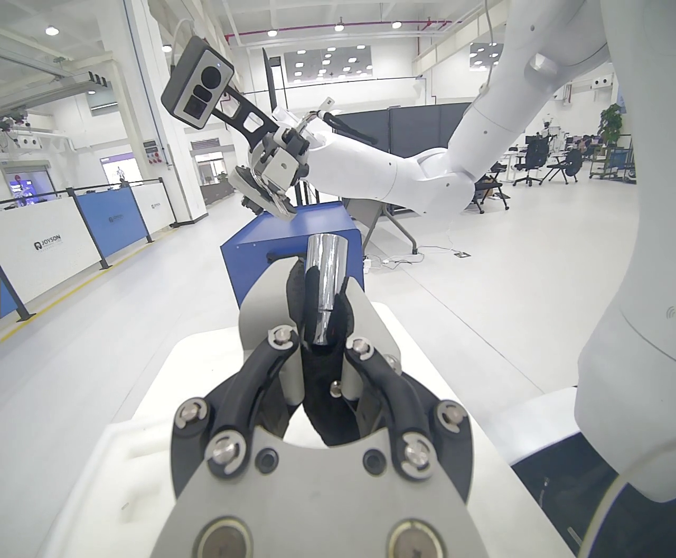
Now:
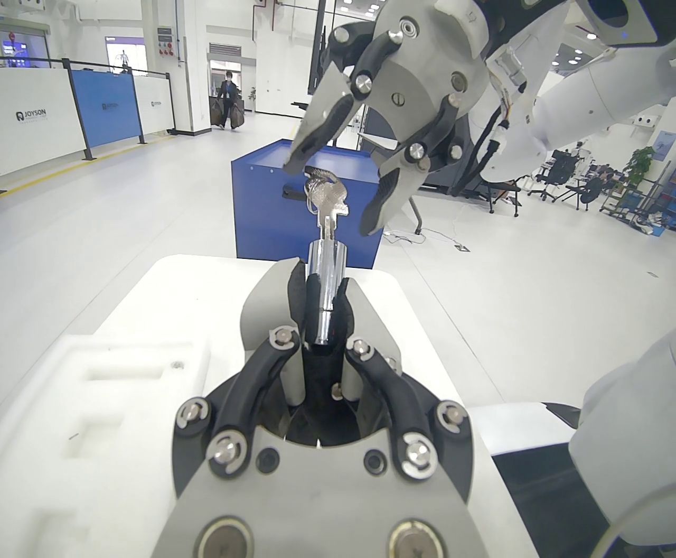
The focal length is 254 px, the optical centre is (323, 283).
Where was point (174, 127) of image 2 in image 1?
[175, 220]
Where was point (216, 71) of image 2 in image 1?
[202, 163]
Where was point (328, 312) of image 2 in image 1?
moved
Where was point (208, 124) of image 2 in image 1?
[204, 210]
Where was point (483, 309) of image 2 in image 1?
[500, 308]
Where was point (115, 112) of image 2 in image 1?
[122, 222]
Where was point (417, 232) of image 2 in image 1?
[414, 252]
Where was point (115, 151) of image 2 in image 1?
[127, 255]
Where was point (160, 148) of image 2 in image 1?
[166, 242]
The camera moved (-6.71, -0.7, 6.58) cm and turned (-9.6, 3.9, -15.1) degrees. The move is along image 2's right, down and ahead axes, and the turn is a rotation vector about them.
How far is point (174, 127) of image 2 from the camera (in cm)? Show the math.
Match in image 1: (175, 220)
Lens distortion: too large to triangulate
Estimated depth ≈ 525.3 cm
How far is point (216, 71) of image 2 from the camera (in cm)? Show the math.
Match in image 1: (202, 163)
Lens distortion: too large to triangulate
Estimated depth ≈ 565.9 cm
